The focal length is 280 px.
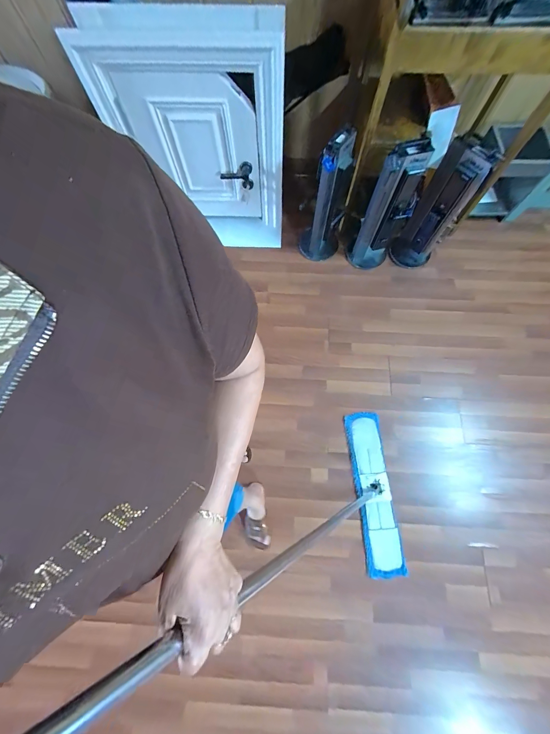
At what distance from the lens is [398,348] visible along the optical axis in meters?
1.325

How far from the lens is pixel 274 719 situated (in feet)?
3.083

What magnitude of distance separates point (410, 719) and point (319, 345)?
52.94 inches

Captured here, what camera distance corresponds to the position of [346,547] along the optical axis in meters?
1.094

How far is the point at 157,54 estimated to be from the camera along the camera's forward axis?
3.279 feet

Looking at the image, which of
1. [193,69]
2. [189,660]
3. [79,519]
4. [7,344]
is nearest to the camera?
[7,344]

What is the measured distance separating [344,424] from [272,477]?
1.252 ft

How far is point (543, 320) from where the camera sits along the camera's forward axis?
1356 mm

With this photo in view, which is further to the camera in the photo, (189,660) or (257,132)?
(257,132)

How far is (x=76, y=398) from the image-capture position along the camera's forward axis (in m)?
0.155

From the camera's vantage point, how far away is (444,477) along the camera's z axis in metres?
1.165

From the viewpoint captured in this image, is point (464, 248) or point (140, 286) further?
point (464, 248)

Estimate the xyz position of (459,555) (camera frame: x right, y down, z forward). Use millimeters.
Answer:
(694, 711, 1063)

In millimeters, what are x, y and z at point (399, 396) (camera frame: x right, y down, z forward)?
(562, 134, 1268)

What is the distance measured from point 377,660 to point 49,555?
1.289m

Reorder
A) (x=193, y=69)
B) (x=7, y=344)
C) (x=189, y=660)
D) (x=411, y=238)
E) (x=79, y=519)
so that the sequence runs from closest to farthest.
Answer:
(x=7, y=344) < (x=79, y=519) < (x=189, y=660) < (x=193, y=69) < (x=411, y=238)

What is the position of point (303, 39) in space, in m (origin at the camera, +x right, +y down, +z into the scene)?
(0.117, -1.363, 1.175)

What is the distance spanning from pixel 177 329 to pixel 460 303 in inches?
62.00

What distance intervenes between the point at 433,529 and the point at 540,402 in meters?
0.709

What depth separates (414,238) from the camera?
4.409 feet

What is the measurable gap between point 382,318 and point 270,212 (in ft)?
2.561

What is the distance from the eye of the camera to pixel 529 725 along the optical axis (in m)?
0.909
